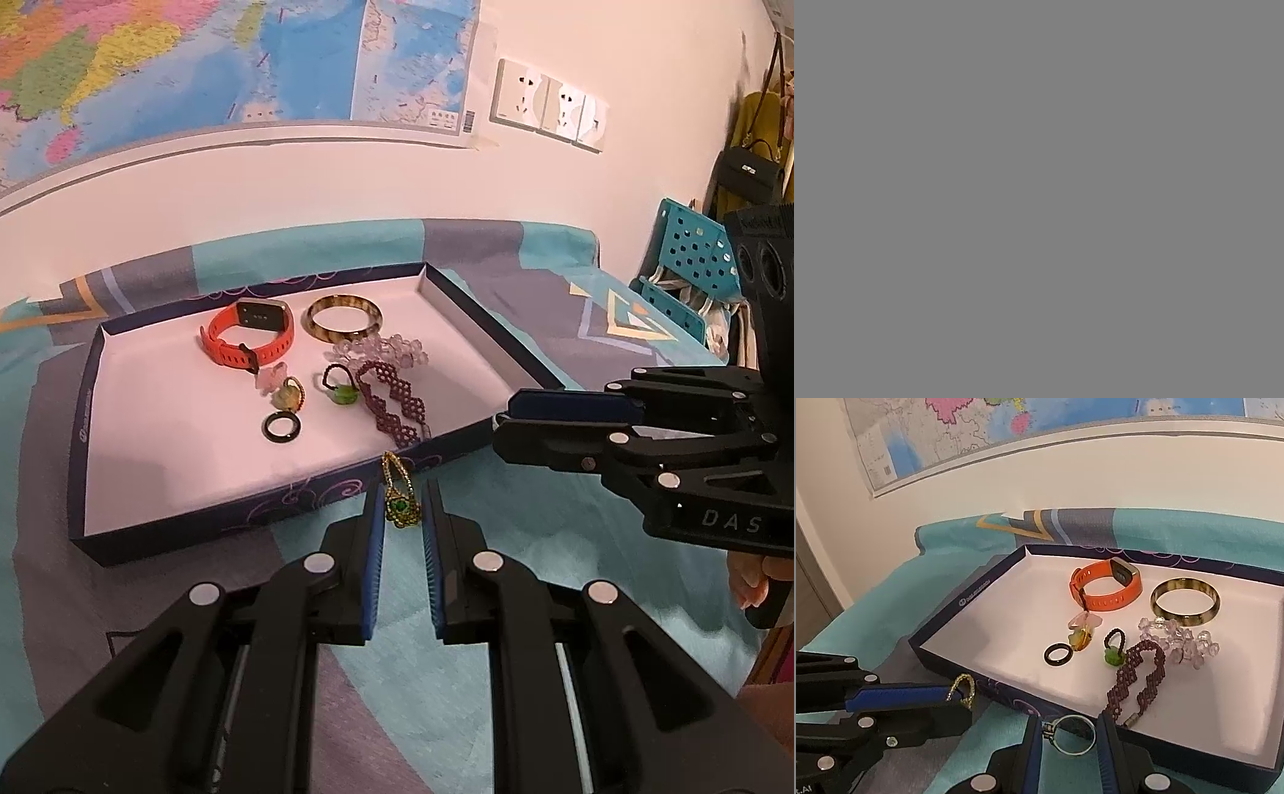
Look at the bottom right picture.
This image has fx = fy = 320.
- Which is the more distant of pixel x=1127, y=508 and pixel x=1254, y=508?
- Pixel x=1127, y=508.
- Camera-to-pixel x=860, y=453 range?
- 65.1cm.
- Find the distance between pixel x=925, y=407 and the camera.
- 46.4cm.
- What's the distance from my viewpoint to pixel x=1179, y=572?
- 28.1cm.
